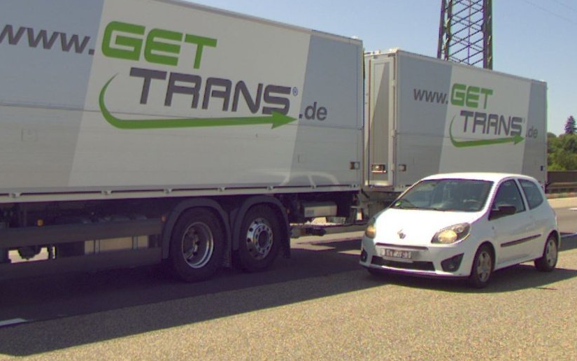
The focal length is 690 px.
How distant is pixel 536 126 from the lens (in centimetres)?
1819

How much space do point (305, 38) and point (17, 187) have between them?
5.51 metres

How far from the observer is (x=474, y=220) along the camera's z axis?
9.62 m

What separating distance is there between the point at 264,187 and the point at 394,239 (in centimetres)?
192

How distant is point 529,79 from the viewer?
1783 cm

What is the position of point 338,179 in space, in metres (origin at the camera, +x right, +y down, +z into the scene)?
(0.78, -0.02, 11.76)

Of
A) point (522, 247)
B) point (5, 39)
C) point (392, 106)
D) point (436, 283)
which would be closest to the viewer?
point (5, 39)

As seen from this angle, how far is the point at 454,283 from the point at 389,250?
88 centimetres

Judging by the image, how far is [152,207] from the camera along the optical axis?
916 centimetres

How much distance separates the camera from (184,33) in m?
8.97

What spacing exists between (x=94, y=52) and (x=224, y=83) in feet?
7.30

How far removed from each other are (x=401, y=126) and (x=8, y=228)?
24.8 feet

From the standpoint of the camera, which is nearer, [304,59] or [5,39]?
[5,39]

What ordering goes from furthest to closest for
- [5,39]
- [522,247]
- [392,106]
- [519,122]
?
[519,122], [392,106], [522,247], [5,39]

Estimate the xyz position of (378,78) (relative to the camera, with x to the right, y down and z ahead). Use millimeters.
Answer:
(1596, -1819, 13437)

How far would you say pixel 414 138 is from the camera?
44.5 ft

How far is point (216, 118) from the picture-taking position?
952 cm

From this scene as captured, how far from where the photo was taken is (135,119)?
833cm

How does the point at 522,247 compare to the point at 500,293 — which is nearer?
the point at 500,293

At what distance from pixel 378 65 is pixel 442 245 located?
4.85 meters

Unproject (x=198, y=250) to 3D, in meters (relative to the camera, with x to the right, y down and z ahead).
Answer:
(-1.26, 0.95, 9.66)

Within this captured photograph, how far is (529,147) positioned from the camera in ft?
58.6

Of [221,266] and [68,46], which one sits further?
[221,266]
